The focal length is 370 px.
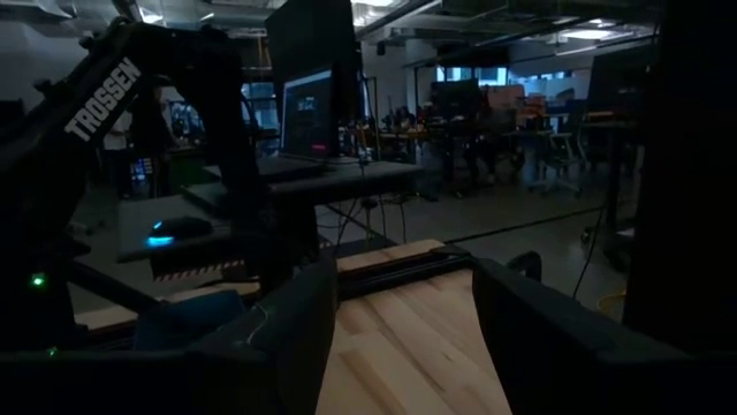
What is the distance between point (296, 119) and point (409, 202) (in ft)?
11.211

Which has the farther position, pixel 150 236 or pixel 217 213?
pixel 217 213

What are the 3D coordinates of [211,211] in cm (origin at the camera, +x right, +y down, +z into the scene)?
(-41.3, 0.7, 96.1)

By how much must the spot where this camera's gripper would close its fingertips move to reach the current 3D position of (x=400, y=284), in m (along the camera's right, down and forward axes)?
(0.041, 0.117, 0.564)

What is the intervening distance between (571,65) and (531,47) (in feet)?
1.993

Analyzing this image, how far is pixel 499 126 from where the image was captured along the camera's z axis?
4.584 meters

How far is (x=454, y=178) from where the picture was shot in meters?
4.869

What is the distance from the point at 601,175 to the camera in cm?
431.7

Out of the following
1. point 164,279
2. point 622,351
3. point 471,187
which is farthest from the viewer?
point 471,187

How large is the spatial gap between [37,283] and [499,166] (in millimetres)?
5152

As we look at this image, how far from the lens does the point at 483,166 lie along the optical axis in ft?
16.208

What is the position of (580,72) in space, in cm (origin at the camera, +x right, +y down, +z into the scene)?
(263.0, -171.7, 466.4)

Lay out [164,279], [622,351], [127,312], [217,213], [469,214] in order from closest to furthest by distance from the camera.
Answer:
[622,351] → [127,312] → [164,279] → [217,213] → [469,214]

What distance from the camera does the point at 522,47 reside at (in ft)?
16.801

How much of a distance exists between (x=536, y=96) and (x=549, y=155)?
2.586ft

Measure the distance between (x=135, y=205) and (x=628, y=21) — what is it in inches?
225.37

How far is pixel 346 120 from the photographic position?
0.946m

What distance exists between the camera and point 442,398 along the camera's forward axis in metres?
0.405

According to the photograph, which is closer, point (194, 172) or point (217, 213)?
point (217, 213)

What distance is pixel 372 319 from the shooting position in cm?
56.4

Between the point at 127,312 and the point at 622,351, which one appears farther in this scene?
the point at 127,312

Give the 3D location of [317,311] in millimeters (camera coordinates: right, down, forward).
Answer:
(-12, 23, 83)

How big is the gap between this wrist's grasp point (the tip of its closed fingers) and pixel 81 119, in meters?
0.334

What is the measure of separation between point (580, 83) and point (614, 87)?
7.696ft

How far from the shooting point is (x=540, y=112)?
4.668 m

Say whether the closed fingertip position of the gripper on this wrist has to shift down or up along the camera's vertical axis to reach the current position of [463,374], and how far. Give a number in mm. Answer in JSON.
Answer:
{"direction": "down", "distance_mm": 176}

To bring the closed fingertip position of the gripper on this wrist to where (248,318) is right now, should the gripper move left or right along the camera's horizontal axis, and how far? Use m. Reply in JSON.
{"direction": "left", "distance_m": 0.033}
